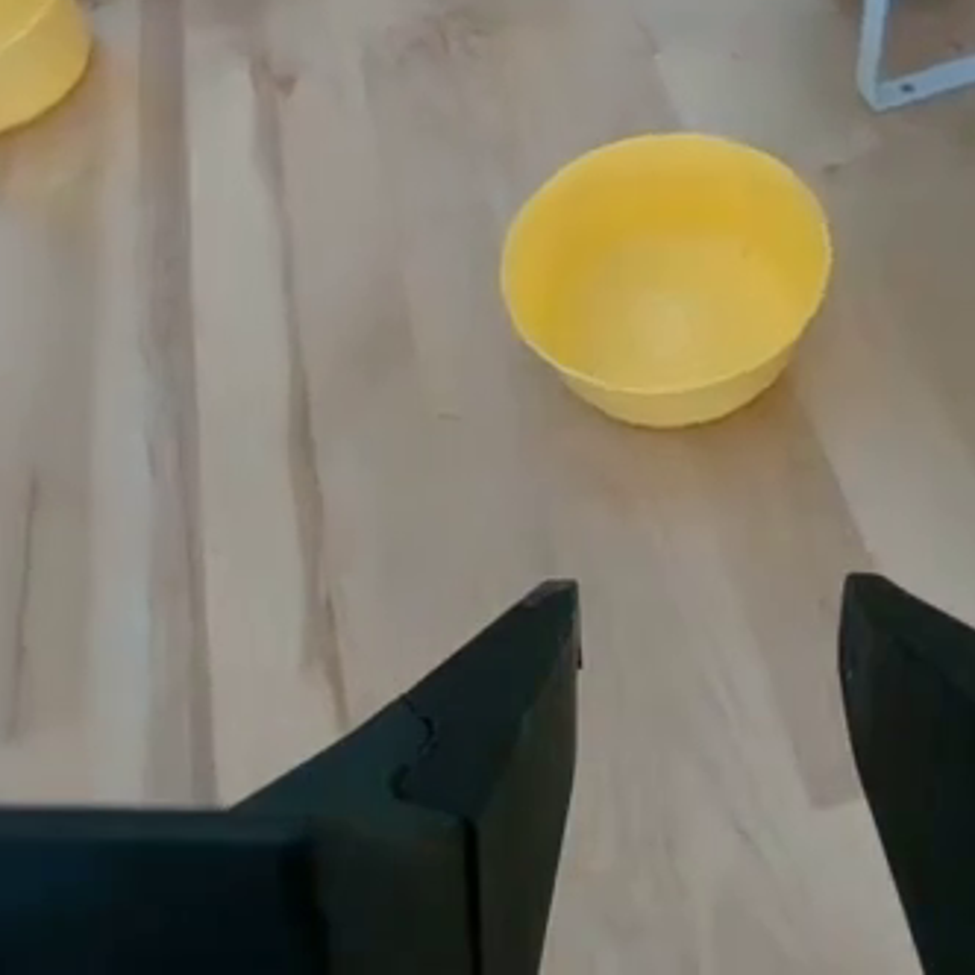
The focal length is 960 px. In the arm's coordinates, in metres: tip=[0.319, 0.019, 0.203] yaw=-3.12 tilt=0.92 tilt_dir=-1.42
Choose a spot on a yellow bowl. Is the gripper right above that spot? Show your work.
Yellow bowl: at (668, 259)
Where the gripper would land: (767, 870)
Error right in the picture ≈ -0.021 m
Error up in the picture ≈ 0.231 m
Picture right, in the arm's axes = (cos(yaw), sin(yaw)) = (cos(-3.12), sin(-3.12)) = (-1.000, -0.022)
Picture up, in the arm's axes = (-sin(yaw), cos(yaw)) = (0.022, -1.000)
Move = error right * picture right + error up * picture up = -0.021 * (-1.000, -0.022) + 0.231 * (0.022, -1.000) = (0.026, -0.231) m
Target = tip + move = (0.319, 0.019) + (0.026, -0.231) = (0.345, -0.212) m
Distance to move = sqrt(0.026^2 + (-0.231)^2) = 0.232 m
Lined up (within 0.02 m)? 0.232 >= 0.02, so no
